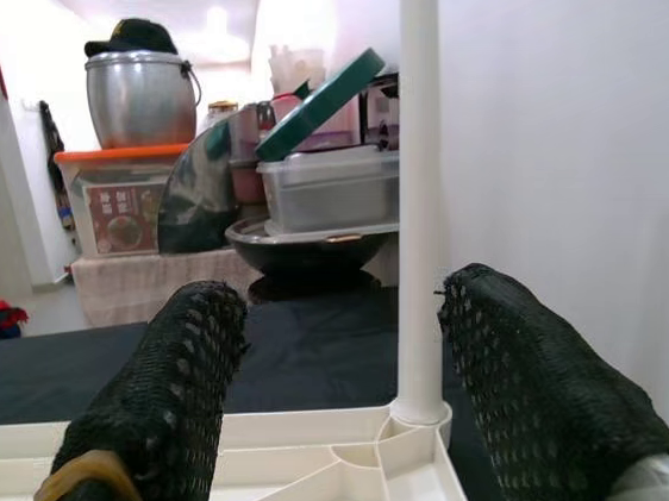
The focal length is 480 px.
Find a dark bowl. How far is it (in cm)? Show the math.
Pixel: (362, 246)
Endpoints: (229, 242), (369, 260)
Span in the image = √((369 - 229)² + (260 - 242)²) = 141 px
Real span ≈ 26.0 cm
Distance = focal length · real span / span in the image = 480 · 26.0 / 141 = 88.5 cm
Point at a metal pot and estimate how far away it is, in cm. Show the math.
Pixel: (142, 106)
Endpoints: (88, 101), (193, 95)
Span in the image = √((193 - 88)² + (101 - 95)²) = 105 px
Real span ≈ 24.3 cm
Distance = focal length · real span / span in the image = 480 · 24.3 / 105 = 111.1 cm
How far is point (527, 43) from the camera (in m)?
0.479
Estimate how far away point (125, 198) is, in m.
1.105
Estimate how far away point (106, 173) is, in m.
1.086
